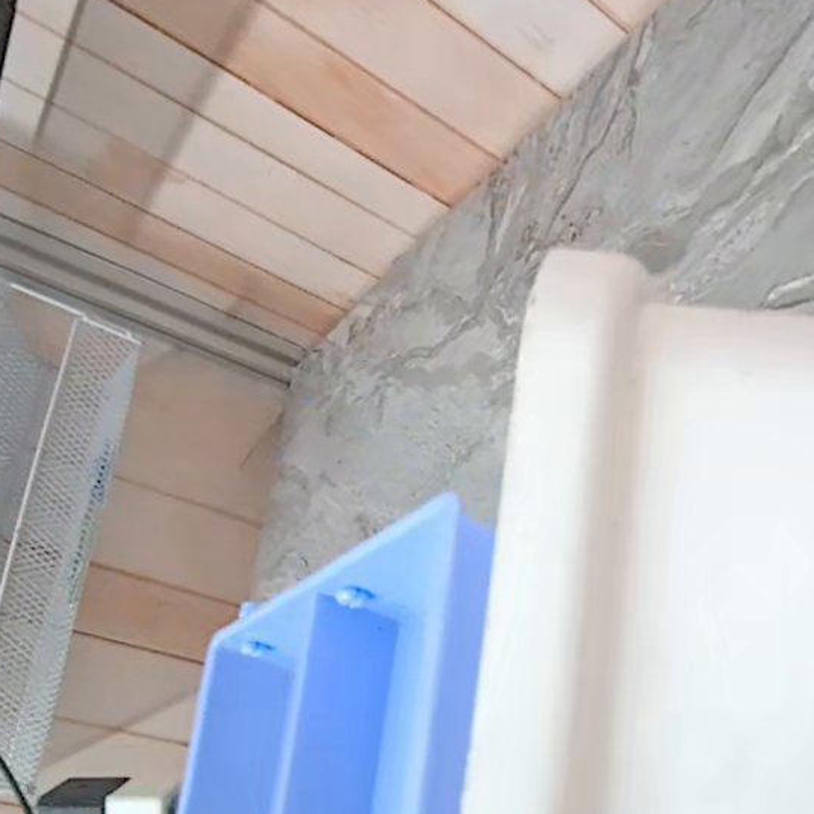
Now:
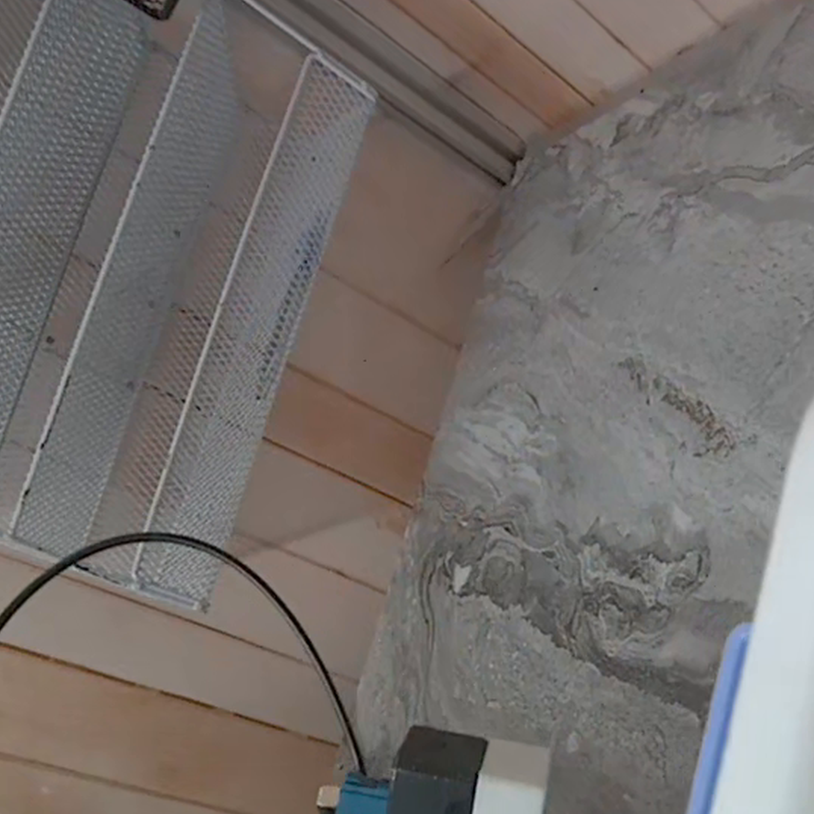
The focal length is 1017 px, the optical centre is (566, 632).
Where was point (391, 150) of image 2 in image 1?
[182, 376]
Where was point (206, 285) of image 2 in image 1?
[8, 517]
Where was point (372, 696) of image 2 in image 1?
out of view
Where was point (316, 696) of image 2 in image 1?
out of view
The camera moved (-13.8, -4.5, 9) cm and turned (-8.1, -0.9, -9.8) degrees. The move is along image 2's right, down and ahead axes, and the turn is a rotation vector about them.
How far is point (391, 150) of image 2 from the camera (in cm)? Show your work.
Same point in image 1: (182, 376)
Lens distortion: small, but non-square pixels can throw off triangulation
Estimated depth ≈ 78.2 cm
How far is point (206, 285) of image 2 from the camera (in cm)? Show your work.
Same point in image 1: (8, 517)
Lens distortion: small, but non-square pixels can throw off triangulation
Estimated depth ≈ 60.9 cm
